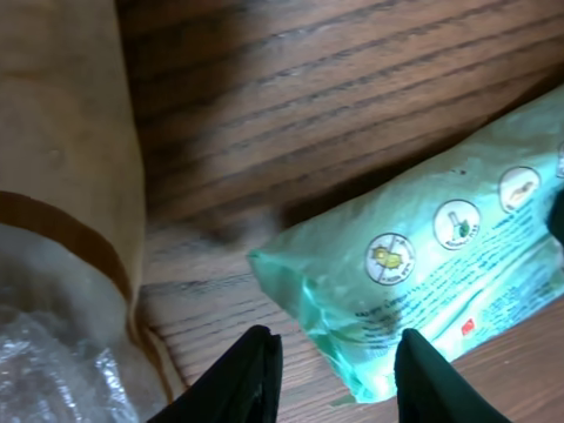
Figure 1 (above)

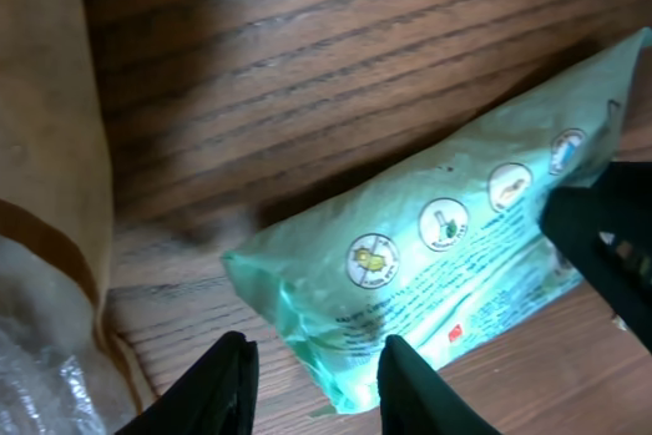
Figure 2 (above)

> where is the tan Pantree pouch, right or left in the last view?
left
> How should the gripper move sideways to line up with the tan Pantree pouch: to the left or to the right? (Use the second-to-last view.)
left
